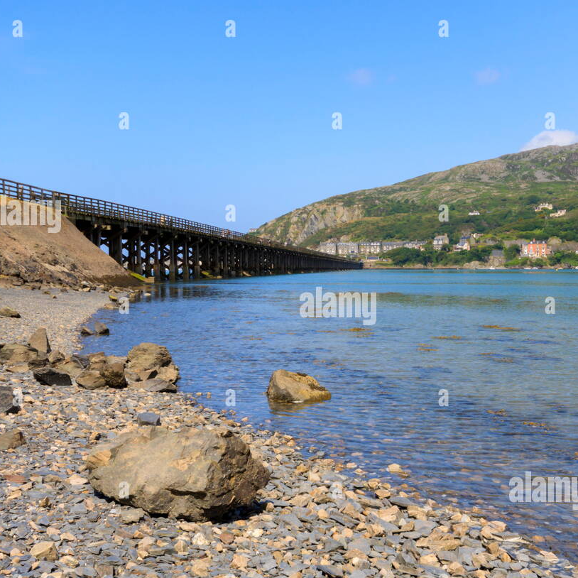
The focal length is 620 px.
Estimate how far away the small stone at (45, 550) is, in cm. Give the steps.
Edge pixels: (30, 550), (57, 550)
Actual span ≈ 28.4 cm
Apparent span = 57 − 30 = 27 px
Distance = focal length × actual span ÷ apparent span = 620 × 28.4 ÷ 27 = 652.1 cm
